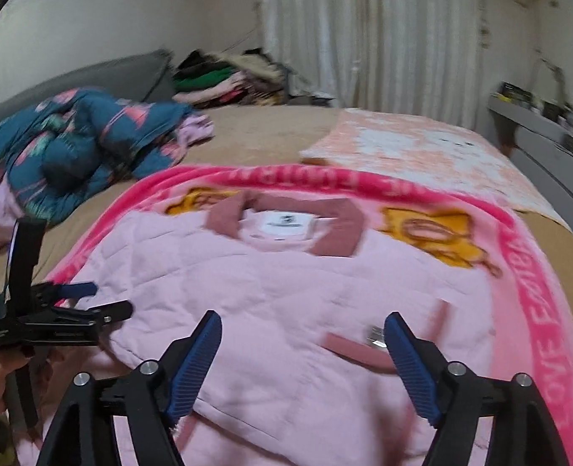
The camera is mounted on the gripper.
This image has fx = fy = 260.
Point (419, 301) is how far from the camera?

About 193 mm

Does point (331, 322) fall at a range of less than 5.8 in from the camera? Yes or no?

No

